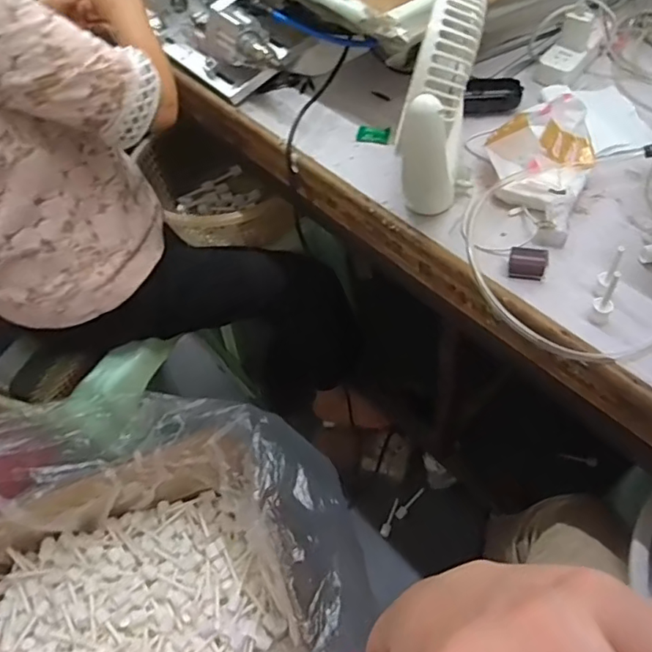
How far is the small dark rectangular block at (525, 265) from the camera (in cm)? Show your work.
Edge pixels: (507, 263), (548, 263)
Real span ≈ 4.3 cm
Apparent span = 548 − 507 = 41 px
Focal length ≈ 530 px
Distance from the camera = focal length × real span / apparent span = 530 × 4.3 / 41 = 55.6 cm
